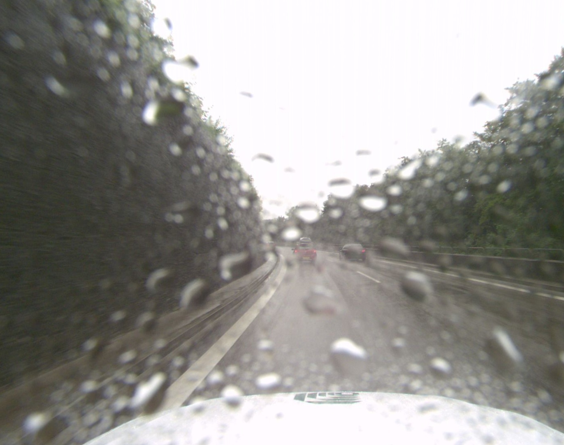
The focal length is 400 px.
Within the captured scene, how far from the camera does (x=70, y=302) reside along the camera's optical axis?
17.4 feet

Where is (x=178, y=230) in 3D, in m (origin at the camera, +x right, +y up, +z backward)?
(-2.47, -0.21, -10.06)

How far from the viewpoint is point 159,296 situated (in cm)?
790

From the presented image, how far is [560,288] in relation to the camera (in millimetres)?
11115

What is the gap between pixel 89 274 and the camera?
5999 millimetres

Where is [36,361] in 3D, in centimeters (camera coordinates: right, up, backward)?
(-261, -149, -451)

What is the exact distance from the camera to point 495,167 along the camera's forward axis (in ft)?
114

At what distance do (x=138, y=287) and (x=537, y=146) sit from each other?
31.8m

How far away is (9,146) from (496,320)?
26.8 feet

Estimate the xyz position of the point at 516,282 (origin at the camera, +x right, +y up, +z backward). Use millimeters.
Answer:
(8523, -2121, -13564)

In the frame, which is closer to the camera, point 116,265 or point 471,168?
point 116,265

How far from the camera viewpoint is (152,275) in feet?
26.0

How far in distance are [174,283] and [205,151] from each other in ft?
29.2

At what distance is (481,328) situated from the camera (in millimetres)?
6686

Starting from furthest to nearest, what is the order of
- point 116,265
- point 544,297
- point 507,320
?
point 544,297 → point 507,320 → point 116,265

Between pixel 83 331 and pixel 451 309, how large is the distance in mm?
7167

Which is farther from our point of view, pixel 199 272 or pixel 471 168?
pixel 471 168

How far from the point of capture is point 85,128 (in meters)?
7.15

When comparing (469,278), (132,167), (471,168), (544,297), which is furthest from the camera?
(471,168)

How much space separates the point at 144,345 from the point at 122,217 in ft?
8.43

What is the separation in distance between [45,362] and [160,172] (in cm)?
609

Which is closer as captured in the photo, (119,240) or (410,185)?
(119,240)

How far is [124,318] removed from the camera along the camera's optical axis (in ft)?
20.8
